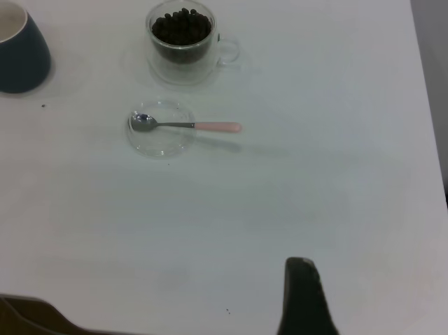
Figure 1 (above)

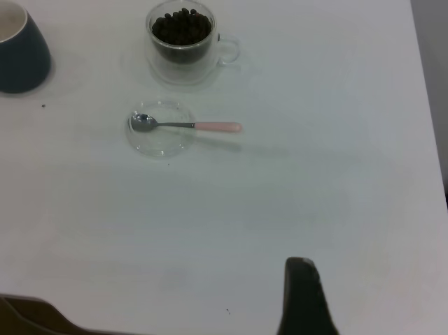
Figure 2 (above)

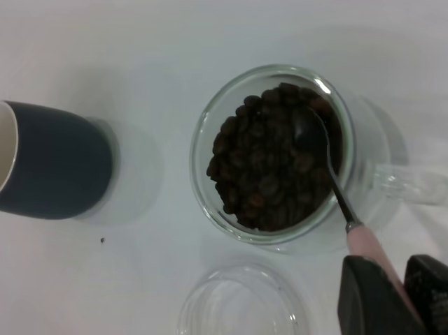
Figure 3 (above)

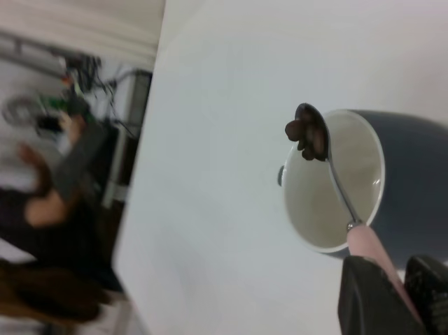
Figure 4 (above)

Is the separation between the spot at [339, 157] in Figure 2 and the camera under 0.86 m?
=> Yes.
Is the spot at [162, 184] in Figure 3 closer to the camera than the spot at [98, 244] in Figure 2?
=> Yes.
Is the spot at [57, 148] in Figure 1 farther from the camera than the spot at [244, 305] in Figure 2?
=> Yes.
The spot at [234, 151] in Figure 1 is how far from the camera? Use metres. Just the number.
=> 0.532
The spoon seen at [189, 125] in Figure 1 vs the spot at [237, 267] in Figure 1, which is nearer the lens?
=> spot at [237, 267] in Figure 1
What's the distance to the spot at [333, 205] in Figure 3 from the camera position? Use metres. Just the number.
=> 0.195
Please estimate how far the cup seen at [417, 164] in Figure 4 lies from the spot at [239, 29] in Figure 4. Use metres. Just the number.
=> 0.368
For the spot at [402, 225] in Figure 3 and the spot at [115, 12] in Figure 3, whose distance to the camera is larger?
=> spot at [115, 12] in Figure 3
